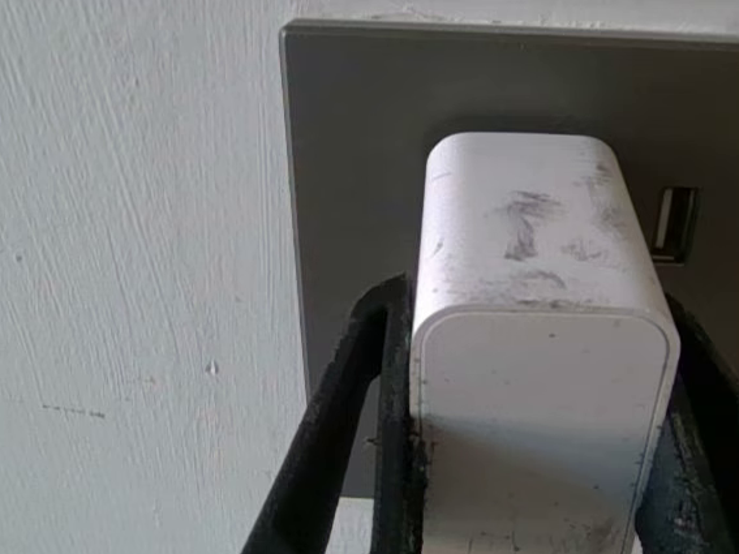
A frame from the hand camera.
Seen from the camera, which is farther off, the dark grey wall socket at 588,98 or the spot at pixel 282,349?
the spot at pixel 282,349
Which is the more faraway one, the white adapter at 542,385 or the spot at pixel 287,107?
the spot at pixel 287,107
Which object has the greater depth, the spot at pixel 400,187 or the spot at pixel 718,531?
the spot at pixel 400,187
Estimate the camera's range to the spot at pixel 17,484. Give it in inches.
7.5 inches
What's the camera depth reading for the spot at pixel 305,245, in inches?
5.7 inches
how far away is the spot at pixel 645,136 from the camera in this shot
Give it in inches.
5.1 inches
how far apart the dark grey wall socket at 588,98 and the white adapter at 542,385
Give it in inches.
2.2 inches
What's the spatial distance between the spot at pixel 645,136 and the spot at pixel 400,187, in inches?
1.5 inches
